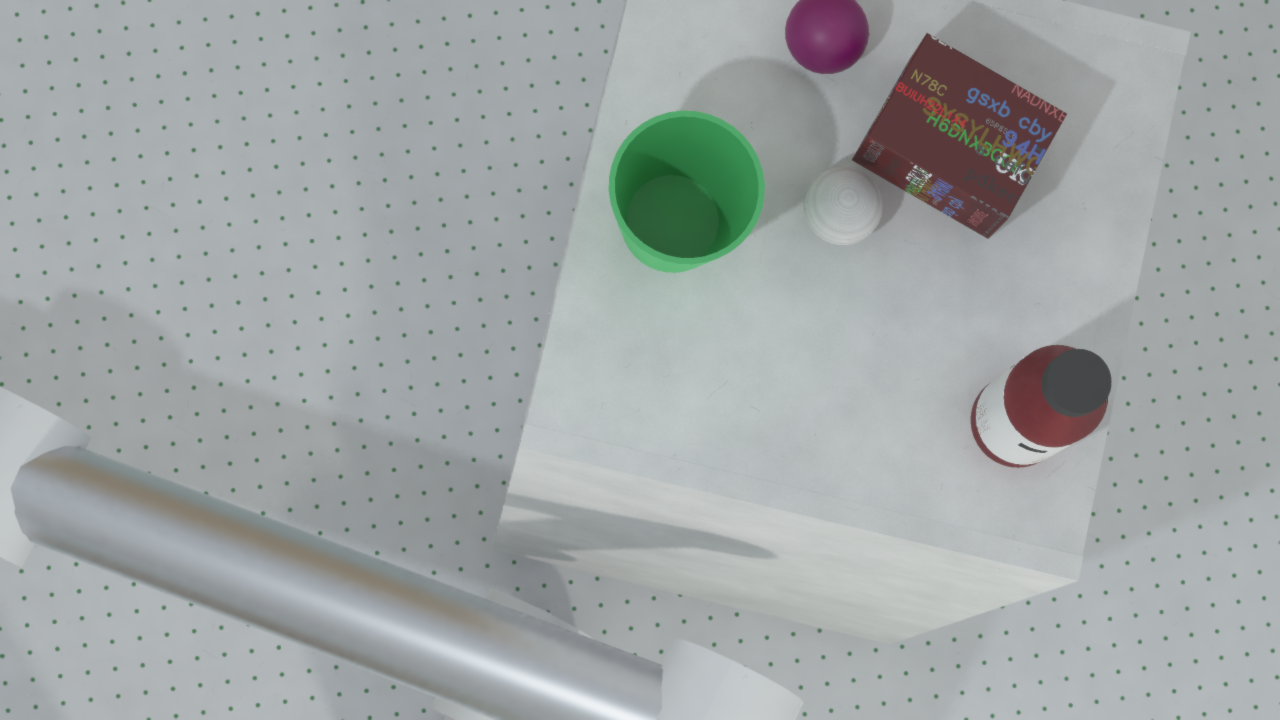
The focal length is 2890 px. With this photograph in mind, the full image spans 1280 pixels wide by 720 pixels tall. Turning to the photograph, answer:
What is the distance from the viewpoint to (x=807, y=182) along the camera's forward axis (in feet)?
4.848

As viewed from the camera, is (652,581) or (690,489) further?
(652,581)

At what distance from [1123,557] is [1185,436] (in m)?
0.100

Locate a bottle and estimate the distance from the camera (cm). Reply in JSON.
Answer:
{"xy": [1041, 405], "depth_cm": 134.5}

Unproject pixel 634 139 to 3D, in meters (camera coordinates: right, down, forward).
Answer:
(-0.003, -0.106, 1.390)

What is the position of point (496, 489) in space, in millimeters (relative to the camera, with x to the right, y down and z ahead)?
(-101, 92, 2041)

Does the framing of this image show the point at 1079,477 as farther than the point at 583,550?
No

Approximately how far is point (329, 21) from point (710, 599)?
498 millimetres

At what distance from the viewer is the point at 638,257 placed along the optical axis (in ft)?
4.751

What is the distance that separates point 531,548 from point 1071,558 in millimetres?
578

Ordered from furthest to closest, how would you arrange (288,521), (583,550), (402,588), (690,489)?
(288,521), (583,550), (402,588), (690,489)

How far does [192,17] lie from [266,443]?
0.313 meters

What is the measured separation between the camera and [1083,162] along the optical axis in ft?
4.888

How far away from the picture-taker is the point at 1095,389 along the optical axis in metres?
1.326

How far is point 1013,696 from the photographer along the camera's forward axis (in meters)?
2.046

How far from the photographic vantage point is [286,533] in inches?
65.63

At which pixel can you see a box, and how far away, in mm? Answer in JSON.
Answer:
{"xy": [959, 136], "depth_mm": 1431}

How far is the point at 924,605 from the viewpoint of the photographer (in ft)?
5.705

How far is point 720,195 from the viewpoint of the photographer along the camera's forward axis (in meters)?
1.455
